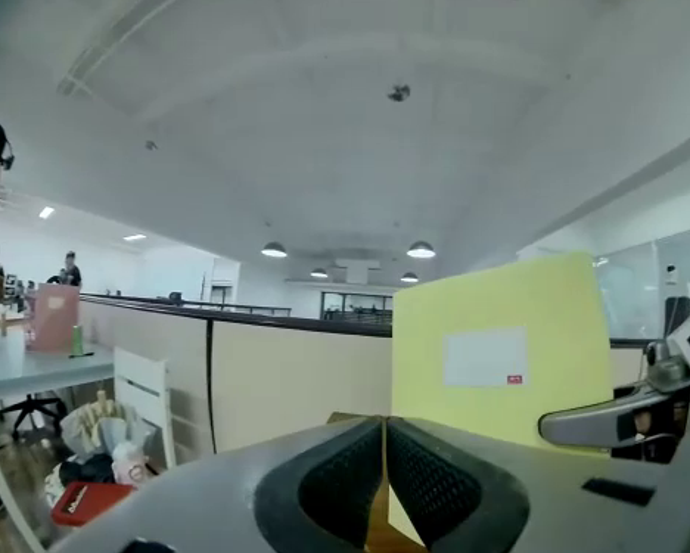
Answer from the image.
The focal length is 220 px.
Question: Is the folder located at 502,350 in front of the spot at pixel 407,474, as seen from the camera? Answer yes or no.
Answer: No

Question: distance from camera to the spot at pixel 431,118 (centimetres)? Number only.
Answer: 238.6

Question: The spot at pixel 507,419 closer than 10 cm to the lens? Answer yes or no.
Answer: No

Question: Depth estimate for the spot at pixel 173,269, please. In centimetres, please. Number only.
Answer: 419.9

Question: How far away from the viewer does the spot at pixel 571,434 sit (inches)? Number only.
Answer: 3.4

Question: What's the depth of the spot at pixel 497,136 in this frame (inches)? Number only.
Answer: 91.5

